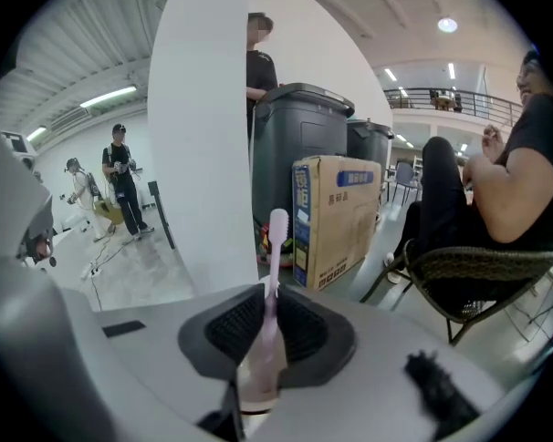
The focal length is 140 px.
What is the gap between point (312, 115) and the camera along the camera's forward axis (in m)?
0.560

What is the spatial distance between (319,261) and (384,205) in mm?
2409

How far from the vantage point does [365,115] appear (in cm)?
166.4

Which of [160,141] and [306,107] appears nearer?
[160,141]

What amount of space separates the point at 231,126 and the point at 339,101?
607 mm

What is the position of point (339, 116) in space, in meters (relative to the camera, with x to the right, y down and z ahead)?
(0.369, -0.599, 0.633)

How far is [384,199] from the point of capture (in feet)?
8.196

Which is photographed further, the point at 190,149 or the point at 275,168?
the point at 275,168

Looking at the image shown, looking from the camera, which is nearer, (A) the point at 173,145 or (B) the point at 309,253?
(A) the point at 173,145

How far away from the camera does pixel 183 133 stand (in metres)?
0.248

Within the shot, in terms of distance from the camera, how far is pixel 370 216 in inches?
32.29

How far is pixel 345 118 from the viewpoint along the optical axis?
0.662 m

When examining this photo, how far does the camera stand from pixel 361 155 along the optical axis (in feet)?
3.265

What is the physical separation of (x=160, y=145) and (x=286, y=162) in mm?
513

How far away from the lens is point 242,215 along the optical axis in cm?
41.2

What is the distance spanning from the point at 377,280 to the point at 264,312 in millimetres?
628

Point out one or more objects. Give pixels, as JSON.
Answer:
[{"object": "toothbrush", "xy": [274, 255]}]

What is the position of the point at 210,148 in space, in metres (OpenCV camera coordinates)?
(-0.162, -0.179, 0.292)
